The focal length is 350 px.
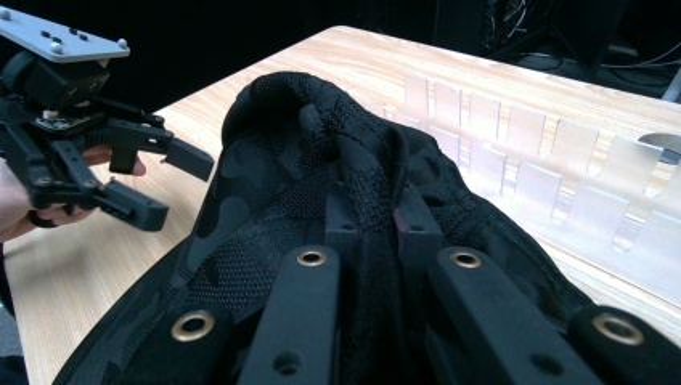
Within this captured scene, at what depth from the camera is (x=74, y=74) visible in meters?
0.23

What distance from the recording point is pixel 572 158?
278 mm

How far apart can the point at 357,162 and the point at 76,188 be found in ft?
0.67

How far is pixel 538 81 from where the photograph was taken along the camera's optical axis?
17.26 inches

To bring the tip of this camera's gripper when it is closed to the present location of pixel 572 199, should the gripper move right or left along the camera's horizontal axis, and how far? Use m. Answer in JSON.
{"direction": "right", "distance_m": 0.145}

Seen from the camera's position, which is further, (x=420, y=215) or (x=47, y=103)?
(x=47, y=103)

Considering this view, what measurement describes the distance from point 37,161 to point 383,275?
9.02 inches

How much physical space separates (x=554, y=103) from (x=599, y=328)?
421 mm

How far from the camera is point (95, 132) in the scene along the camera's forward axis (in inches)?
10.15

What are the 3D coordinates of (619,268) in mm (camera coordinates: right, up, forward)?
(188, -52, 233)

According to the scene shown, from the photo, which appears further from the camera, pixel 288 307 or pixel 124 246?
pixel 124 246

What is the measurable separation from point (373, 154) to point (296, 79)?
44mm

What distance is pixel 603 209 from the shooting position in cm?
21.8

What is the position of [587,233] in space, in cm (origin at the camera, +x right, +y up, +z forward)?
(16.8, -2.8, 23.5)

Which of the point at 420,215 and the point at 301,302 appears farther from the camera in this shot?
the point at 420,215

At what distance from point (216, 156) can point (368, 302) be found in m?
0.38

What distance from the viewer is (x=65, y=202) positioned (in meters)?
0.21

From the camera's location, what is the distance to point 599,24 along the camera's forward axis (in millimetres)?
1273

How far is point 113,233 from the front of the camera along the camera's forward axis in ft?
1.13

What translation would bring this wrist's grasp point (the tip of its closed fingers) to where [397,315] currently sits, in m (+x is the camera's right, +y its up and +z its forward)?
(0.004, -0.021, -0.035)

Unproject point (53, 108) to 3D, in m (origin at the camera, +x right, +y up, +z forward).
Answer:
(-0.187, 0.055, 0.226)

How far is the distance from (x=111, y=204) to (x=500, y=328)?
0.758ft

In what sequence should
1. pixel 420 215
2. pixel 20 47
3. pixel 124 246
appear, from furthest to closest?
1. pixel 124 246
2. pixel 20 47
3. pixel 420 215

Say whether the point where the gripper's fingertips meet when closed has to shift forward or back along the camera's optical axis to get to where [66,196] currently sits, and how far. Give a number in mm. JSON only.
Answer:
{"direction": "forward", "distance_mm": 94}

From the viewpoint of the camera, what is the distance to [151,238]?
33.5cm

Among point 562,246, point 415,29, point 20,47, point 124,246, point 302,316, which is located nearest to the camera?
point 302,316

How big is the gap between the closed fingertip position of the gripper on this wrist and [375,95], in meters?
0.38
